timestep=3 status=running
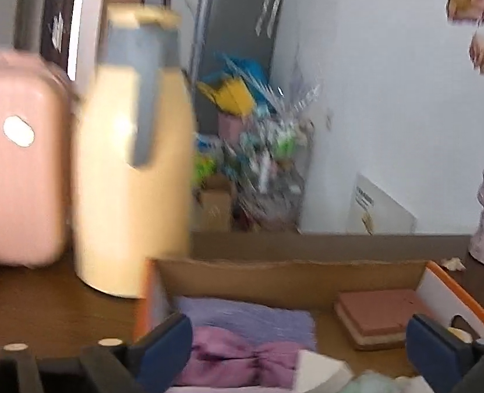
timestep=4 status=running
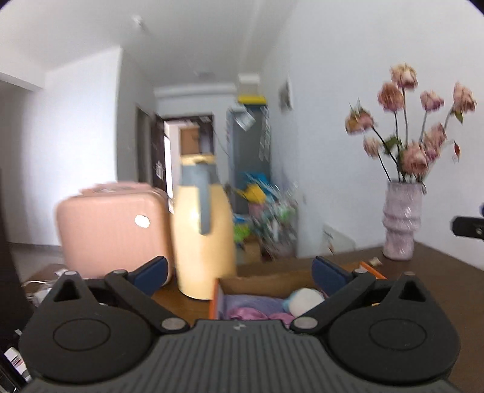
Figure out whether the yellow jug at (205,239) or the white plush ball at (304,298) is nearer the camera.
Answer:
white plush ball
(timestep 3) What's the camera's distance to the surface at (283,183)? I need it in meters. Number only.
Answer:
2.27
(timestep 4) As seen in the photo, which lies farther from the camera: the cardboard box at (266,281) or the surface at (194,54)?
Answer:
surface at (194,54)
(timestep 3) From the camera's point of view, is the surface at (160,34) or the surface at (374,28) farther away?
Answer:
surface at (374,28)
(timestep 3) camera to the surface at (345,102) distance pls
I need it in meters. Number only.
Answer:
1.84
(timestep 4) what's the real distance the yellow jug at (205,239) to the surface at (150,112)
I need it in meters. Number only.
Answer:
4.18
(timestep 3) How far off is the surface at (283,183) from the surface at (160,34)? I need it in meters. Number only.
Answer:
1.88
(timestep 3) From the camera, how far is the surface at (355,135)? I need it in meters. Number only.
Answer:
1.74
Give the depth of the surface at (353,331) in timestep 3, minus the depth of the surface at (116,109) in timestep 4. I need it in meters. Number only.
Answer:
-1.89
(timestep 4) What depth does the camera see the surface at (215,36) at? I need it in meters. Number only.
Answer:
2.28
